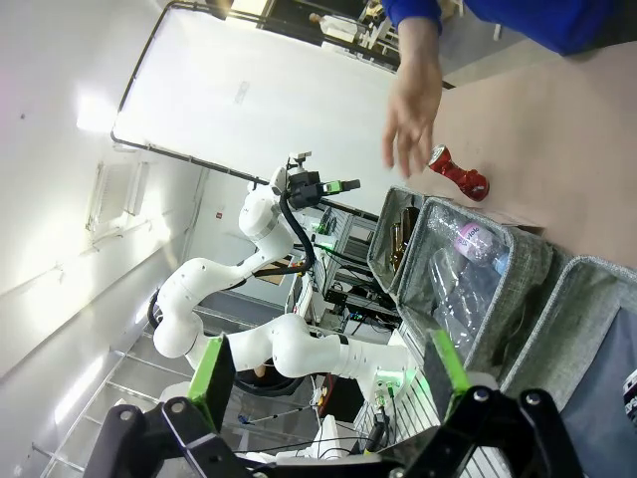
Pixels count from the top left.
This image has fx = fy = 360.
Prompt: Figure out whether the point at column 46, row 184 or the point at column 109, row 286 is nearer the camera.
Response: point at column 46, row 184

Prompt: Does the point at column 64, row 412 appear closer to the camera than the point at column 549, row 170 in this picture?
Response: no

Prompt: At what distance from the camera does the point at column 285, row 355 appear, in m? Number only.
Response: 0.90

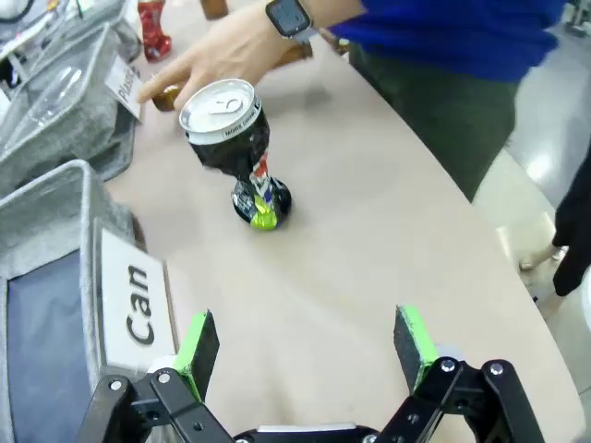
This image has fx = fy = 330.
Prompt: Figure out whether the point at column 46, row 130 or the point at column 57, row 65 is nearer the camera.
Response: point at column 46, row 130

Prompt: Does the point at column 554, row 65 appear closer to the camera than the point at column 515, row 25 in this picture?
Response: no

Prompt: At what distance from the camera does the point at column 41, row 358 appear, in m? Number only.
Response: 0.24

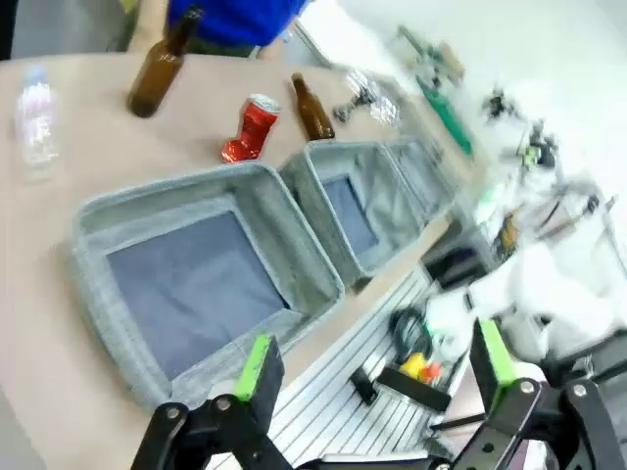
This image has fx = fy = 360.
Prompt: Figure out whether the point at column 24, row 205 or the point at column 235, row 96 is nearer the camera.
Response: point at column 24, row 205

Prompt: Does the point at column 497, row 62 appear closer to the camera than the point at column 161, row 234 in this picture?
Response: no

Prompt: At what distance from the camera does the point at column 273, row 324 appear, in m? Number only.
Response: 0.46

